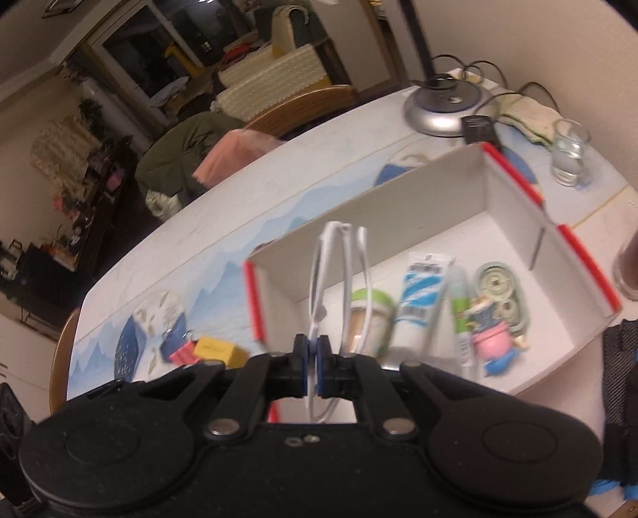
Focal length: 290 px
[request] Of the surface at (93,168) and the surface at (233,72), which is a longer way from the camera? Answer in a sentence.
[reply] Comparing the surface at (233,72) and the surface at (93,168), the more distant object is the surface at (93,168).
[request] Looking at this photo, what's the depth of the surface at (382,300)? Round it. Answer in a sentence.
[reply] The camera is separated from the surface at (382,300) by 30 cm.
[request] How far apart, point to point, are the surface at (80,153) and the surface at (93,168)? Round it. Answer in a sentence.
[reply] Taking depth into account, the surface at (80,153) and the surface at (93,168) are 31 cm apart.
